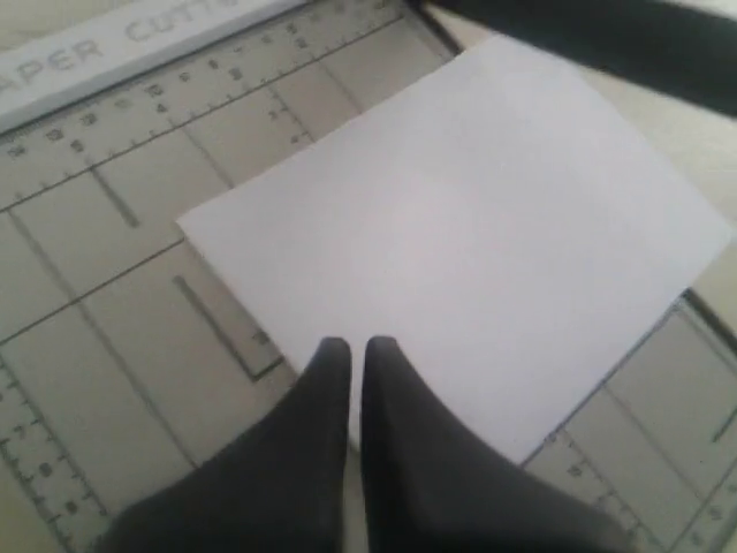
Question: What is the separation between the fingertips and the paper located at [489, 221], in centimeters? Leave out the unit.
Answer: 7.9

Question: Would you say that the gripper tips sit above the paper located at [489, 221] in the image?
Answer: no

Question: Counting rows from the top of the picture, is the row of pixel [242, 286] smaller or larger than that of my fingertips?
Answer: smaller

